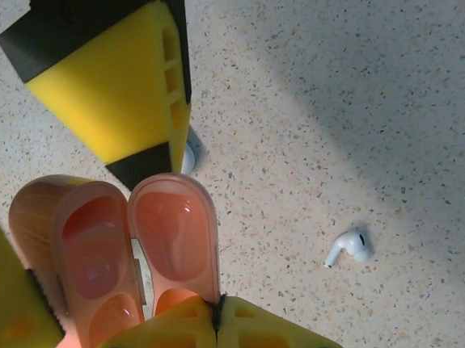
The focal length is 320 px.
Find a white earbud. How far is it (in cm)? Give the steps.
Position in the image: (349, 245)
Endpoints: (330, 250), (367, 244)
Size in pixels = √((367 - 330)² + (250 - 244)²) = 37 px
Real size ≈ 2.4 cm
Distance = focal length × real size / size in pixels = 320 × 2.4 / 37 = 20.8 cm
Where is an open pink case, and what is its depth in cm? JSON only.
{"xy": [172, 242], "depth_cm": 8.2}
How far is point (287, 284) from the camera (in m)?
0.23
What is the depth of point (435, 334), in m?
0.21
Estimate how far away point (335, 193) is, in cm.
23.1
